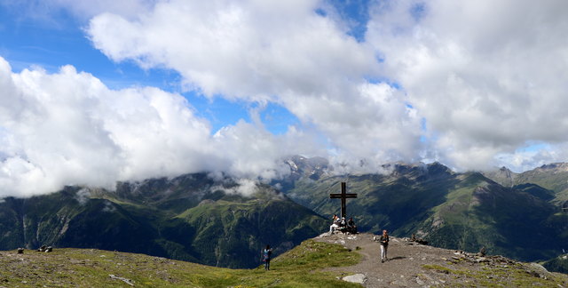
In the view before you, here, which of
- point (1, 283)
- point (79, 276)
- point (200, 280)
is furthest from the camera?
point (200, 280)

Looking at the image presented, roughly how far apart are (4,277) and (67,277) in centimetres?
498

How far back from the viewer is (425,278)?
36688 millimetres

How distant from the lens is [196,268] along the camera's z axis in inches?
2121

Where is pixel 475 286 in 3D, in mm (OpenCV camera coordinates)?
(18886, 14066, 34375)

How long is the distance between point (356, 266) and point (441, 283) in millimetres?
10423

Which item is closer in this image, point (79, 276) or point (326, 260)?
point (79, 276)

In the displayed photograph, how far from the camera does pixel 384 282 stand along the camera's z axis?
35.9 metres

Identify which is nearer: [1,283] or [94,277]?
[1,283]

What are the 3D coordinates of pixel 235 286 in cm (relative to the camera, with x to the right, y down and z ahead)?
(-533, 1570, 3838)

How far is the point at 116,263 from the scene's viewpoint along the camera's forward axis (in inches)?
1834

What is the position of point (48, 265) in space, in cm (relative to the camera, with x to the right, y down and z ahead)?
(-2445, 1257, 3612)

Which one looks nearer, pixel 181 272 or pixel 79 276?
pixel 79 276

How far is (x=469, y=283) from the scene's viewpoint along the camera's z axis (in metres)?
35.6

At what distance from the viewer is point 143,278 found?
127 feet

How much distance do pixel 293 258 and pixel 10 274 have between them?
114 feet

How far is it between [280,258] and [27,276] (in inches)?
1338

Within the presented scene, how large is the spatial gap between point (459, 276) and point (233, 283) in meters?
25.4

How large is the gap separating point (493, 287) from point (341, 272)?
1516cm

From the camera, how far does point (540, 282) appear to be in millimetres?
36969

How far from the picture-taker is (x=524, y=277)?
3869 centimetres

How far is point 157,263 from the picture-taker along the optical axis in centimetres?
5144

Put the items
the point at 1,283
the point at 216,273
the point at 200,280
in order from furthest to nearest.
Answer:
the point at 216,273 → the point at 200,280 → the point at 1,283
